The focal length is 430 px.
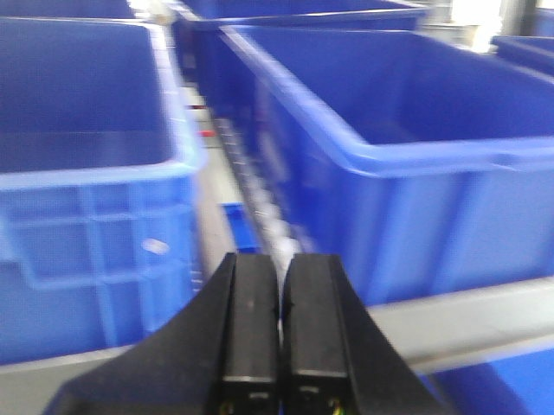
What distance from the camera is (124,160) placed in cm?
58.1

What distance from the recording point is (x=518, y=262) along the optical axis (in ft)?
1.331

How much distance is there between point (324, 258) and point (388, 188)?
0.730 feet

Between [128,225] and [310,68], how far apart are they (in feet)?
1.776

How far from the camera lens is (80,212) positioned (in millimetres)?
251

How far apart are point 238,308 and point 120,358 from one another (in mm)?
27

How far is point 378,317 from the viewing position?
1.258 feet

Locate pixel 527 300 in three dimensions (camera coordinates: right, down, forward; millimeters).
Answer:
(252, 111, 417)

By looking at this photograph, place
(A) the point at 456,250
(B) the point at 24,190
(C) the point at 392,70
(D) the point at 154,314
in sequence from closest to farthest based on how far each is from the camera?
(B) the point at 24,190 < (D) the point at 154,314 < (A) the point at 456,250 < (C) the point at 392,70

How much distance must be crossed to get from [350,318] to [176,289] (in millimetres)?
239

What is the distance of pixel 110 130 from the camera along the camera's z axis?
0.620 m

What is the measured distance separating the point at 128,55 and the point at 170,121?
0.308 meters

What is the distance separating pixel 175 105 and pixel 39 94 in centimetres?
32.5

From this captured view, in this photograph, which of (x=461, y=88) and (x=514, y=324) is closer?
(x=514, y=324)

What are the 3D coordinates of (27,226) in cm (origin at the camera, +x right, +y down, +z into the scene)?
(-13.9, 2.3, 24.8)

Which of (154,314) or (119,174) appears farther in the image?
(154,314)

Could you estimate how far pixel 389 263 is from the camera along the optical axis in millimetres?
361

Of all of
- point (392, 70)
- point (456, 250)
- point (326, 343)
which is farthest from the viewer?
point (392, 70)

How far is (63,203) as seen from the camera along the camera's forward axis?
0.245 m

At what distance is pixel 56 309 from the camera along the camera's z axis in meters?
0.290

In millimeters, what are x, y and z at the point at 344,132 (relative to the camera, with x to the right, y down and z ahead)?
(61, -42, 335)

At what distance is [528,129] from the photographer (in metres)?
0.534

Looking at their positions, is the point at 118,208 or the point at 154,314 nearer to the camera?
the point at 118,208
